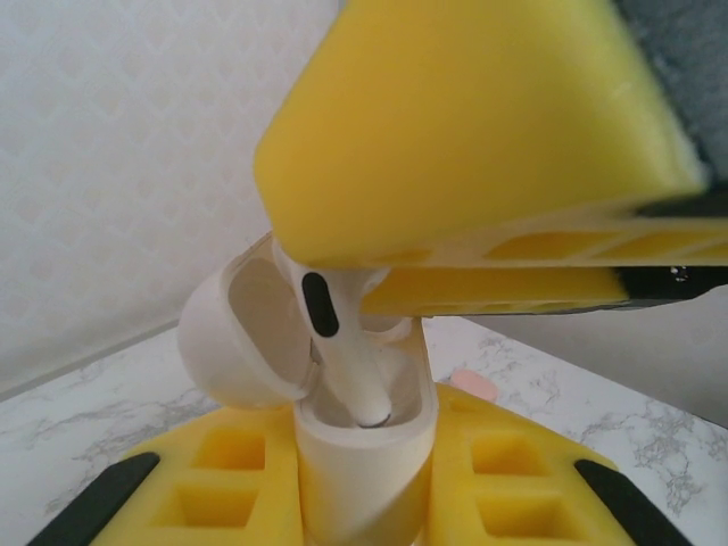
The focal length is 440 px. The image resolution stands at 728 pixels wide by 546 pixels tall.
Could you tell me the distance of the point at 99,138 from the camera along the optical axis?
1.618 ft

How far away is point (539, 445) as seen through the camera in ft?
0.21

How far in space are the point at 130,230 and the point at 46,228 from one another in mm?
95

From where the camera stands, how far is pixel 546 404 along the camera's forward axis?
54.7 centimetres

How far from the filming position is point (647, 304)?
8.4 centimetres

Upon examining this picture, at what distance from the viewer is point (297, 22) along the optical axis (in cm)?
66.1

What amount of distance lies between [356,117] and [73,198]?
0.56 meters

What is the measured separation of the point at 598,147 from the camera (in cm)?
2.9

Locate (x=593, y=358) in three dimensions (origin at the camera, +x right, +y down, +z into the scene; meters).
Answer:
(0.356, 0.133, 0.678)

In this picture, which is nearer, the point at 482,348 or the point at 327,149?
the point at 327,149

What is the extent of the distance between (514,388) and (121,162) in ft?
1.83

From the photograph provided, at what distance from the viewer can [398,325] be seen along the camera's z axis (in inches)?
3.50

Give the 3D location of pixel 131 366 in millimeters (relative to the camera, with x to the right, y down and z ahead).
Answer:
(-283, 116, 541)

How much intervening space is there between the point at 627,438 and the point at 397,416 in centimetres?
56.2

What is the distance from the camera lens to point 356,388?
0.06 meters

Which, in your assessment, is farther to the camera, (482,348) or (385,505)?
(482,348)

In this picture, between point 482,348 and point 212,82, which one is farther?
point 482,348

